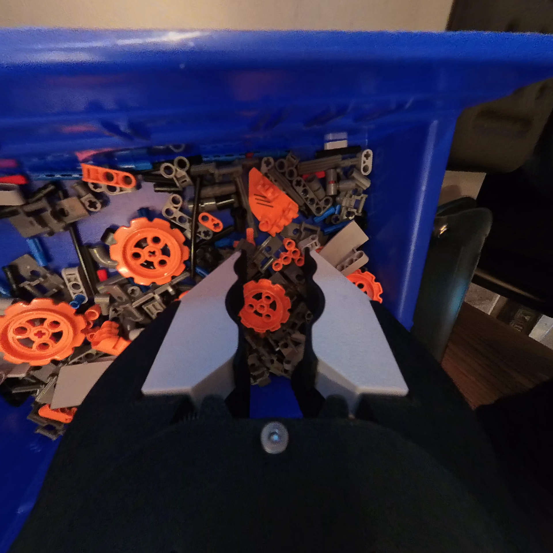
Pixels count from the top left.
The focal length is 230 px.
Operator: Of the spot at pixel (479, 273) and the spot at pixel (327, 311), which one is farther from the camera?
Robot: The spot at pixel (479, 273) is the farther one.
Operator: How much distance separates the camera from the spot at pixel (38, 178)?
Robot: Maybe 11.6 cm.
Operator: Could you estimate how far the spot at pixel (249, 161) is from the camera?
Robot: Maybe 13.3 cm.
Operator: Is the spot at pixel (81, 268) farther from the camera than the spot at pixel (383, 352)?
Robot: Yes.
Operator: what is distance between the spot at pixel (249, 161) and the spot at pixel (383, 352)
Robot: approx 11.9 cm
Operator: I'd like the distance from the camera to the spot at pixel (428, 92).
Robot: 7.8 cm.
